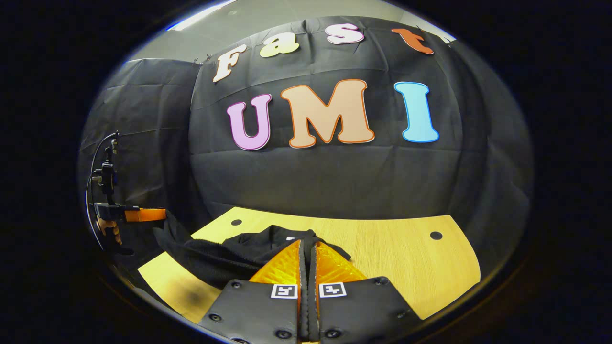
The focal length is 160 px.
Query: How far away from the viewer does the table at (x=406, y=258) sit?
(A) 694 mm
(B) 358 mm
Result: B
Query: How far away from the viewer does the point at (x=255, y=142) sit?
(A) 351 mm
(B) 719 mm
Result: B
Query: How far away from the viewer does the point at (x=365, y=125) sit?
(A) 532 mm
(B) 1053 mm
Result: A
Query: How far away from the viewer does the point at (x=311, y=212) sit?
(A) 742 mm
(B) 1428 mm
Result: A
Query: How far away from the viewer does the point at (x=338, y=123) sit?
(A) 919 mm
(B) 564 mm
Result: B
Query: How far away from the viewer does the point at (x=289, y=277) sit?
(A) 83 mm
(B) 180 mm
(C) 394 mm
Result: A
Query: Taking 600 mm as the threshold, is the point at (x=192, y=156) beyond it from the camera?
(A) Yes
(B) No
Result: A
